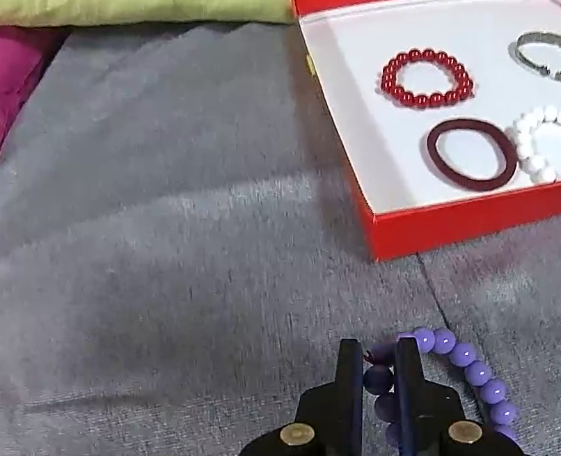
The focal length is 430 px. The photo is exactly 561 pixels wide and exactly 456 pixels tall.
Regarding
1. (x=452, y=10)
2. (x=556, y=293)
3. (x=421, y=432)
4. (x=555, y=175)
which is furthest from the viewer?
(x=452, y=10)

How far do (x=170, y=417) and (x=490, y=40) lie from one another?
322mm

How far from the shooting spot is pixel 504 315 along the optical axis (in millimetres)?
154

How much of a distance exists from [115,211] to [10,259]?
0.290 ft

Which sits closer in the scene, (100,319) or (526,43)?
(100,319)

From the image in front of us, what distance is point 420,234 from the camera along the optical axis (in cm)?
17.2

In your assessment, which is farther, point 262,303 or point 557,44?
point 557,44

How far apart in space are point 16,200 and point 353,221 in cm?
25.1

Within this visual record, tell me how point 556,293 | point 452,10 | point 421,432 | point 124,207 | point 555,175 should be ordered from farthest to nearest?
point 452,10 > point 124,207 > point 555,175 > point 556,293 > point 421,432

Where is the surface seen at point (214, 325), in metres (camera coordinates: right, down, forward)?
(-0.030, 0.042, 0.183)

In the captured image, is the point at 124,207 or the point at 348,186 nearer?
the point at 348,186

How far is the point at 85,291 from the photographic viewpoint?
21.2cm

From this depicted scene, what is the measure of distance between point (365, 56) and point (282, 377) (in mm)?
230

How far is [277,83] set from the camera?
0.964 feet

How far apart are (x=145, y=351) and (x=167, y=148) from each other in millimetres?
138

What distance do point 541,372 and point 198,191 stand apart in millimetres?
194

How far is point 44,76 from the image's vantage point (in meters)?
0.377

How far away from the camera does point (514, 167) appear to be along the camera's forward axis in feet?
0.616

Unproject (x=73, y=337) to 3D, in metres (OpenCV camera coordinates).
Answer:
(-0.108, 0.053, 0.195)

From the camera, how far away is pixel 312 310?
17.8cm

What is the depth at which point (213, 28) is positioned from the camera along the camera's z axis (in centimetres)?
36.7

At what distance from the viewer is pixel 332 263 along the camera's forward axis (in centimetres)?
19.1

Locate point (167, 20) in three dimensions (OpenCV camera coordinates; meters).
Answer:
(-0.114, -0.192, 0.360)
